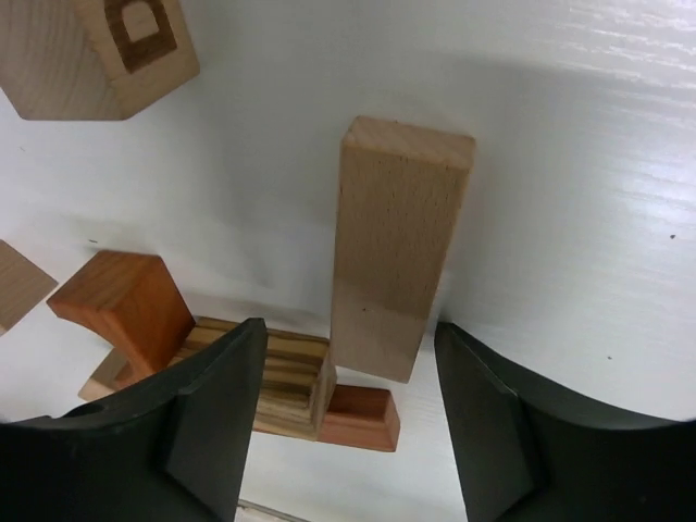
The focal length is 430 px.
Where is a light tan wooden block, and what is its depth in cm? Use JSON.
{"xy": [405, 173], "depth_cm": 9.6}
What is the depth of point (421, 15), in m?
0.087
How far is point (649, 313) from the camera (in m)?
0.122
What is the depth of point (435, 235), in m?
0.105
